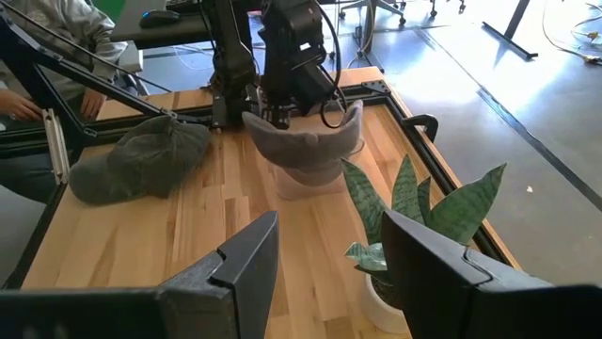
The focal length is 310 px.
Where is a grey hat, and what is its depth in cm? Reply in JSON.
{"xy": [149, 163], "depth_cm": 56.8}
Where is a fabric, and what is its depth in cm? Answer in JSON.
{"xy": [68, 17], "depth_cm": 132.5}
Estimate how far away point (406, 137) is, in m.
0.693
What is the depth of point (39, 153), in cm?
67.2
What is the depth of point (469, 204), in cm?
31.4
